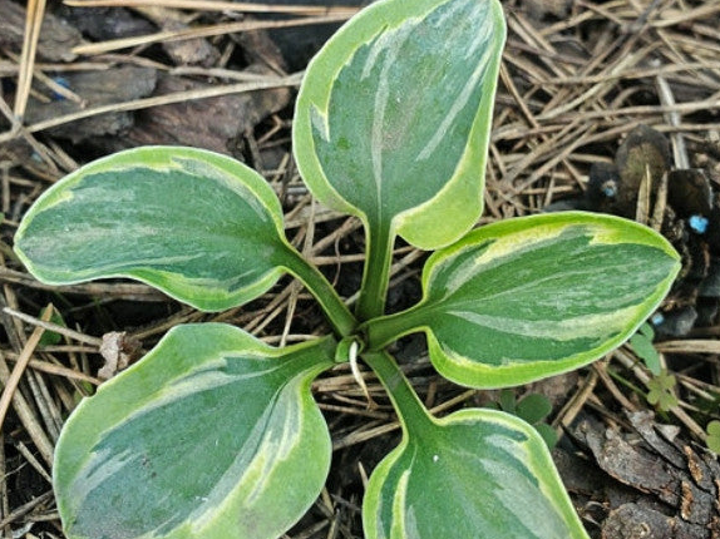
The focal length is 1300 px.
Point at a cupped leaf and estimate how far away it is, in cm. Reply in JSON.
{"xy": [534, 297], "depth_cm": 26.8}
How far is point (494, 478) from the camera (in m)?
0.258
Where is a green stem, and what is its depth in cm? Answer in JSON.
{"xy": [375, 271], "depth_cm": 29.1}
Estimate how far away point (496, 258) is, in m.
0.276
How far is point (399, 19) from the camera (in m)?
0.275
